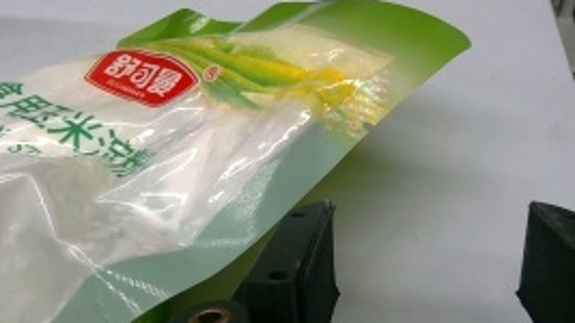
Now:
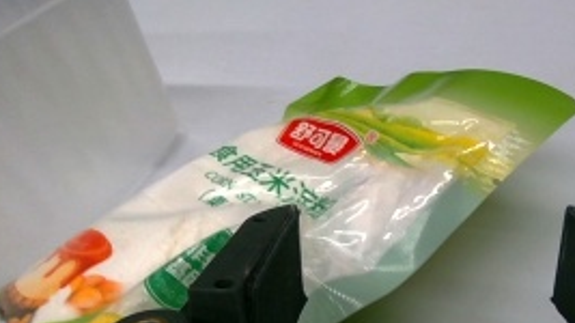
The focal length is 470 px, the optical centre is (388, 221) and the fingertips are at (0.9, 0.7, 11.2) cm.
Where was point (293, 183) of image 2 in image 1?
[98, 132]
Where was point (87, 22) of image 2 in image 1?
out of view
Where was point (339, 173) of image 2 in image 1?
[164, 118]
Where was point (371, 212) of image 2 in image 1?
[197, 166]
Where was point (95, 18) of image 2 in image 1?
out of view
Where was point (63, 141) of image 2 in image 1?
out of view
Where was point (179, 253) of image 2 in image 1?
out of view
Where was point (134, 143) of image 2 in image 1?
out of view
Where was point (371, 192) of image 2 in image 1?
[201, 141]
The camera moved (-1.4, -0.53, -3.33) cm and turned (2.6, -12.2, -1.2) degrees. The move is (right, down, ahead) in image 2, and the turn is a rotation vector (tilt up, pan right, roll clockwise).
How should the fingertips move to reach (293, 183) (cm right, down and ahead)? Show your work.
Same point in image 1: (98, 132)
Lens distortion: small
Without the rotation = (98, 132) rotated by (-2.6, 12.2, 1.2) degrees = (225, 157)
Disparity in x = 225 - 293 = -68 px
Pixels from centre = 225 - 388 = -163 px
Depth = (focal length · move right - pixels from centre · move ahead) / disparity = (470 · (-1.4) - (-163) · (-3.33)) / (-68) = (-658 - 542.79) / (-68) = -1200.79 / (-68) = 17.7 cm
Right of the camera = (x - centre x) · depth / focal length = (293 - 388) · 17.7 / 470 = -3.6 cm
Down from the camera = (y - centre y) · depth / focal length = (183 - 221) · 17.7 / 470 = -1.4 cm
From the fingertips = (right, down, depth) - fingertips = (-3.6, -1.4, 17.7) - (0.9, 0.7, 11.2) = (-4.5, -2.1, 6.5) cm
Between the fingers? no
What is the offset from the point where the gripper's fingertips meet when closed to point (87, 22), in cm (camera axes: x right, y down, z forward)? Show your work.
Same point in image 1: out of view, so can't triangulate
Estimated depth ≈ 19.3 cm
Right of the camera ≈ -12.5 cm
Down from the camera ≈ -8.3 cm
From the fingertips = (right, down, depth) - fingertips = (-12.5, -8.3, 19.3) - (0.9, 0.7, 11.2) = (-13.4, -9.0, 8.1) cm
Between the fingers? no
